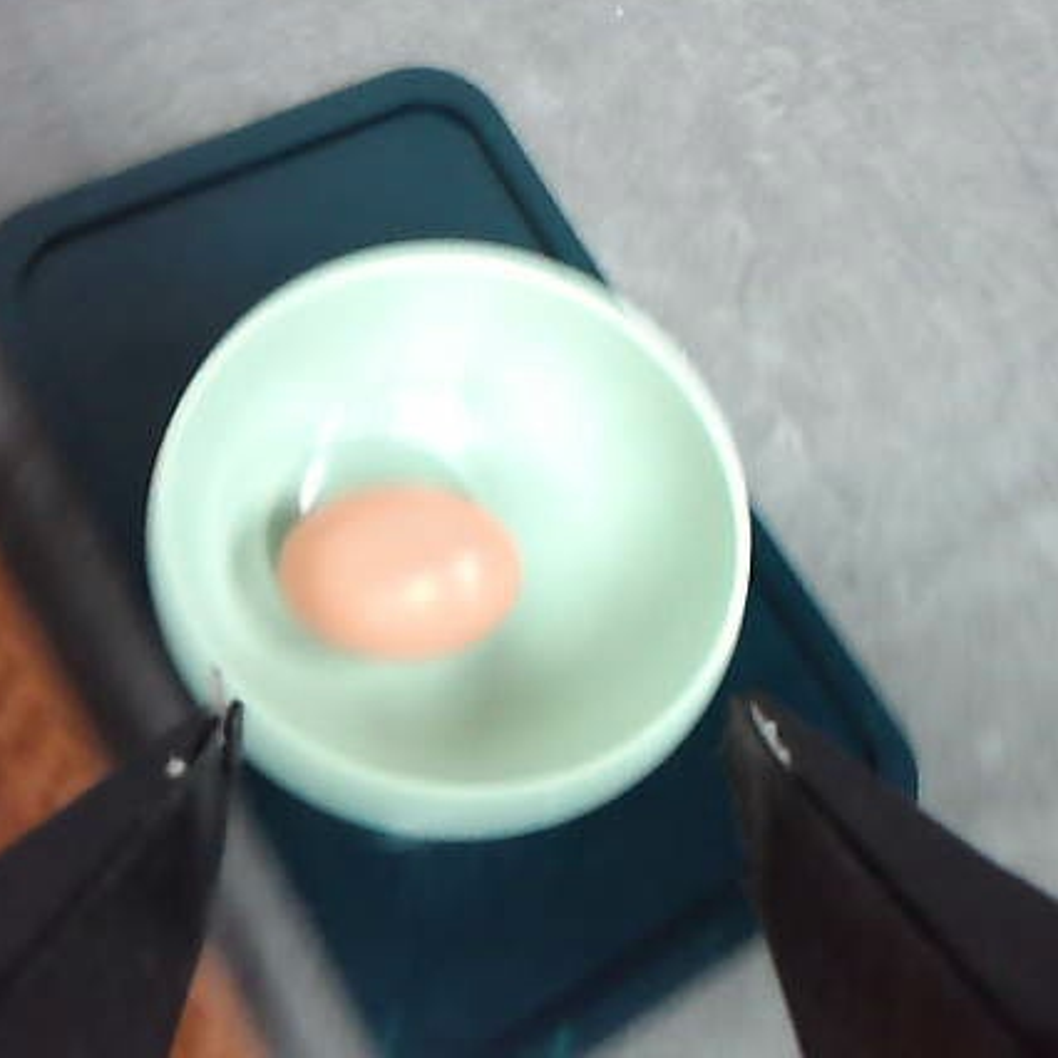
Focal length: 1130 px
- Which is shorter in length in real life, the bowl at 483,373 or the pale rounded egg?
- The pale rounded egg
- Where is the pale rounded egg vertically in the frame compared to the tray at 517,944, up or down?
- Up
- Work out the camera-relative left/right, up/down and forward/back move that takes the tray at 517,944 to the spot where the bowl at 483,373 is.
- 0.9 cm left, 14.5 cm up, 2.4 cm forward
